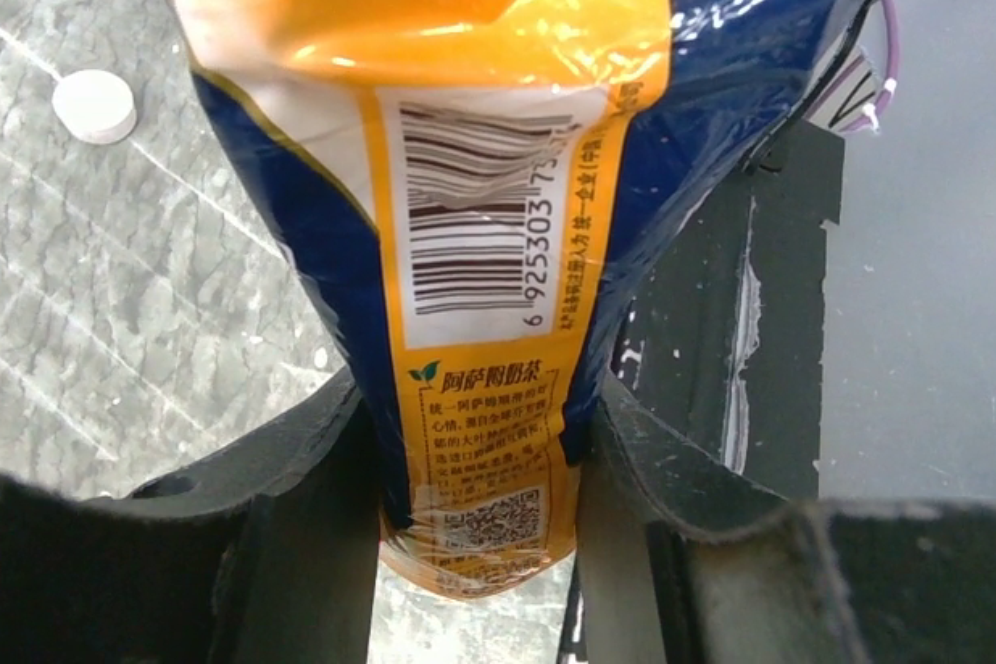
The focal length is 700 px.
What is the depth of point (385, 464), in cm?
10.3
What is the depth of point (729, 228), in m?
0.395
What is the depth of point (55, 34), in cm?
32.6
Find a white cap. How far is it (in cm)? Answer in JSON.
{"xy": [92, 95], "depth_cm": 30.8}
